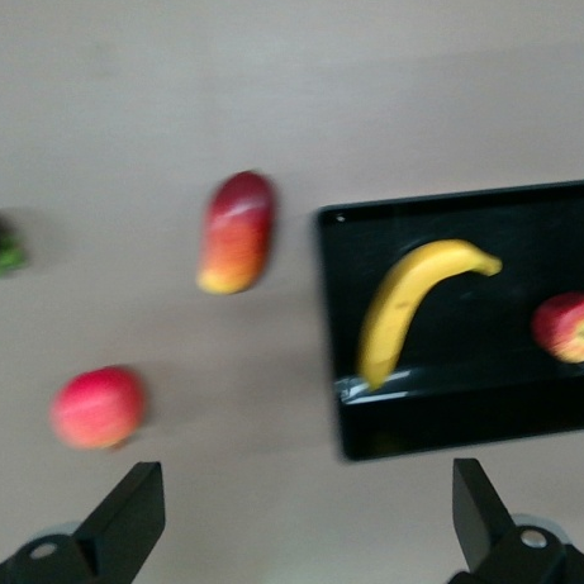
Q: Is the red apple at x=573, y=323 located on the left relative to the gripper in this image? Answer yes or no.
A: no
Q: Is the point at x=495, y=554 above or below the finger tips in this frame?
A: below
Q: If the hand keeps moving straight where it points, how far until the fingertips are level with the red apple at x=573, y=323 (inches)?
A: about 12.7 inches
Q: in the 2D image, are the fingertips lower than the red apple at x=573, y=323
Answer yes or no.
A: yes
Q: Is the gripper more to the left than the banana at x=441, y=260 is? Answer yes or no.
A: yes
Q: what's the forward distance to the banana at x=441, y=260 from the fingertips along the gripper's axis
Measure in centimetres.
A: about 33.3 centimetres
